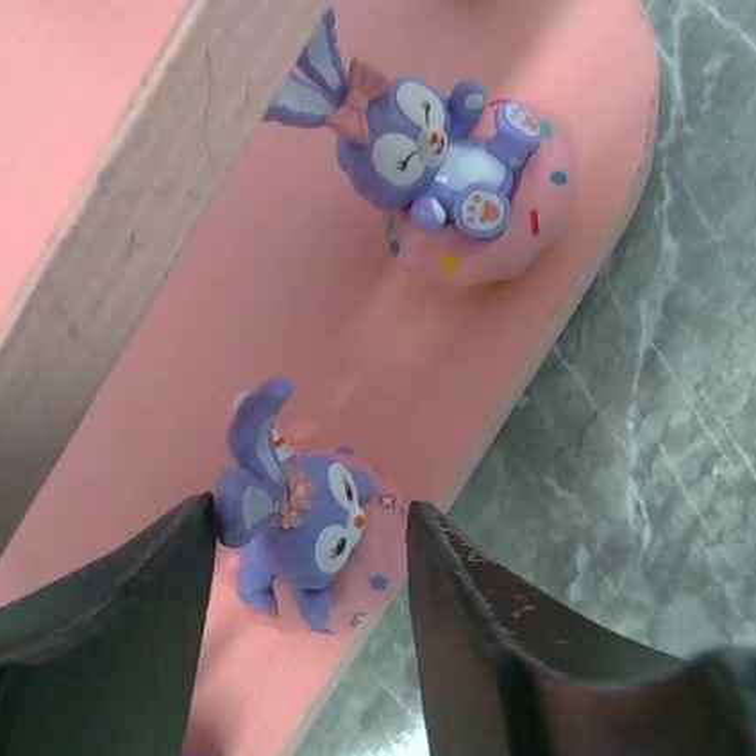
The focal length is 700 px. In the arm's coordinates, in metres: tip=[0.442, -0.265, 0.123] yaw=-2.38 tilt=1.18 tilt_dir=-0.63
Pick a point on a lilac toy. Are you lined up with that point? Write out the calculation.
Lilac toy: at (408, 156)
Where the gripper would land if lowered straight down: (309, 516)
Gap right in the picture ~ 0.015 m
Gap up in the picture ~ 0.104 m
Picture right, in the arm's axes = (cos(yaw), sin(yaw)) = (cos(-2.38), sin(-2.38)) = (-0.724, -0.690)
Picture up, in the arm's axes = (-sin(yaw), cos(yaw)) = (0.690, -0.724)
Move = gap right * picture right + gap up * picture up = 0.015 * (-0.724, -0.690) + 0.104 * (0.690, -0.724) = (0.061, -0.086) m
Target = tip + move = (0.442, -0.265) + (0.061, -0.086) = (0.503, -0.351) m
Distance to move = sqrt(0.061**2 + (-0.086)**2) = 0.105 m
Lined up (within 0.02 m)? 0.105 >= 0.02, so no
